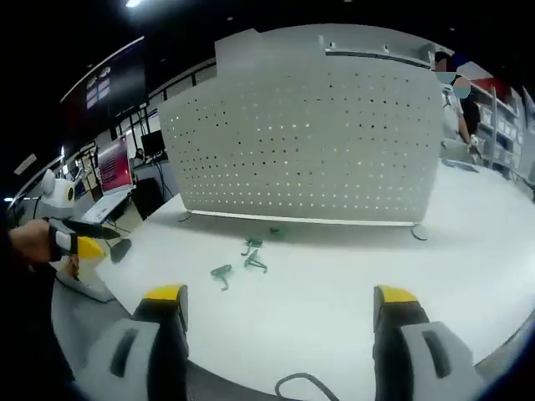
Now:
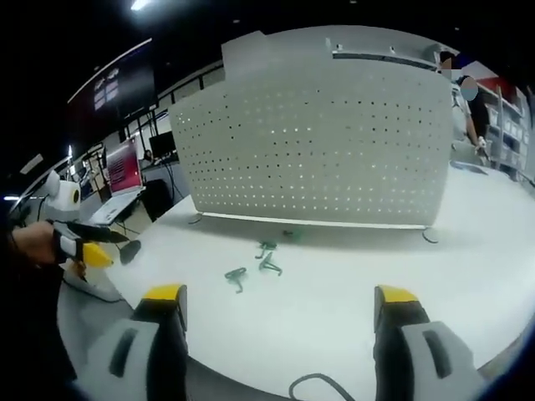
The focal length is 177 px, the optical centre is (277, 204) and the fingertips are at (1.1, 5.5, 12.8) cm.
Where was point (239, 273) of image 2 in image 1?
[224, 270]
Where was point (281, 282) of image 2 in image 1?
[268, 280]
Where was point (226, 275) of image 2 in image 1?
[212, 272]
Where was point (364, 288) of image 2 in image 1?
[351, 286]
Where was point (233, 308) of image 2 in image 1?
[222, 306]
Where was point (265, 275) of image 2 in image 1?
[251, 272]
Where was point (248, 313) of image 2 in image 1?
[234, 310]
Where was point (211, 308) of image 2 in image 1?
[198, 305]
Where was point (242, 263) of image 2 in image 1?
[228, 260]
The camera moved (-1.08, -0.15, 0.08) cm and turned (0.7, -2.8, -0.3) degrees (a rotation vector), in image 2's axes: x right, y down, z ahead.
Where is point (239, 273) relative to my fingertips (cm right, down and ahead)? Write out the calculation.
Same point in image 1: (224, 270)
Lens distortion: small
Without the rotation = (224, 270) rotated by (-0.7, 2.8, 0.3) degrees = (233, 271)
Parallax in x = 233 - 239 = -6 px, too small to triangulate
Depth ~ 32.5 cm
Right of the camera ~ -7.6 cm
Down from the camera ~ 13.5 cm
Offset = (right, down, depth) - fingertips = (-7.6, 13.5, 32.5) - (1.1, 5.5, 12.8) = (-8.7, 8.0, 19.7) cm
Between the fingers? no
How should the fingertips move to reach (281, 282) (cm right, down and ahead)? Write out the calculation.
Same point in image 1: (268, 280)
Lens distortion: small
Without the rotation = (268, 280) rotated by (-0.7, 2.8, 0.3) degrees = (276, 282)
Parallax in x = 276 - 281 = -5 px, too small to triangulate
Depth ~ 29.7 cm
Right of the camera ~ 0.6 cm
Down from the camera ~ 14.0 cm
Offset = (right, down, depth) - fingertips = (0.6, 14.0, 29.7) - (1.1, 5.5, 12.8) = (-0.5, 8.5, 16.9) cm
Between the fingers? no
